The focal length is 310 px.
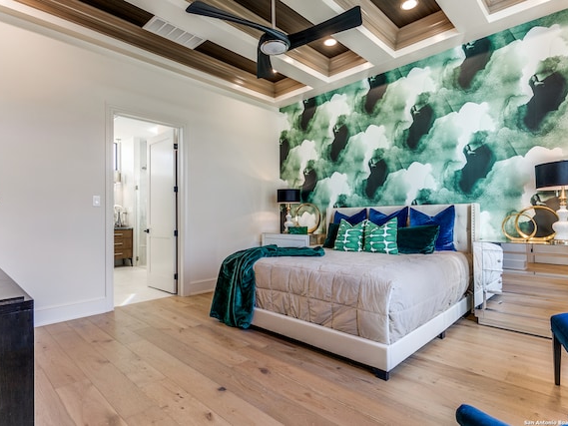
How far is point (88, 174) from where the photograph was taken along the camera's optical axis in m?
3.58

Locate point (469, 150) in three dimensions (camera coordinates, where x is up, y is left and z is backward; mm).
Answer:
(746, -2210, -3656)

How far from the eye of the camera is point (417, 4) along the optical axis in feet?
10.9

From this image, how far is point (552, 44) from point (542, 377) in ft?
10.5

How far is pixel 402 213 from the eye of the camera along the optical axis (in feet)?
13.0

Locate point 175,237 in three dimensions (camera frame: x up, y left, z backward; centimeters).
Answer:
(-36, 156, -453)

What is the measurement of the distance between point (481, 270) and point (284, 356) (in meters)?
2.20

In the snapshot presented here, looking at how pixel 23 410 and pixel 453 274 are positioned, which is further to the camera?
pixel 453 274

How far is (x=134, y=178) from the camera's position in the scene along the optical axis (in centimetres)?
715

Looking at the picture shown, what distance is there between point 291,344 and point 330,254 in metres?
1.05

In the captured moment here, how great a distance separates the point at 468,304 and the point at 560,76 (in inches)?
99.1

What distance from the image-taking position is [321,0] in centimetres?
282

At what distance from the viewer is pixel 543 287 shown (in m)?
2.79

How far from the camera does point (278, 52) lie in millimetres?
2940

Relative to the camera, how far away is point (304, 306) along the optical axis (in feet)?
8.47

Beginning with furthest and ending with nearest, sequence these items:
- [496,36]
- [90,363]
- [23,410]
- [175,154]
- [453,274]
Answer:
[175,154]
[496,36]
[453,274]
[90,363]
[23,410]

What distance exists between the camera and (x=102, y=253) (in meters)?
3.68

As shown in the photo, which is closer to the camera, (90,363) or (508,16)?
(90,363)

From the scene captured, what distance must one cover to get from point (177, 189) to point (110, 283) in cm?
151

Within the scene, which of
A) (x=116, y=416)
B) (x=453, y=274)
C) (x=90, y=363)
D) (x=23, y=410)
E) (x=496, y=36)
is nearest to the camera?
(x=23, y=410)

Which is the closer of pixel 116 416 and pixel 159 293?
pixel 116 416

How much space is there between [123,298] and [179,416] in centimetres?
302

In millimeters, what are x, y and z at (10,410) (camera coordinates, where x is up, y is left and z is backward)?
(-627, 866, -1007)
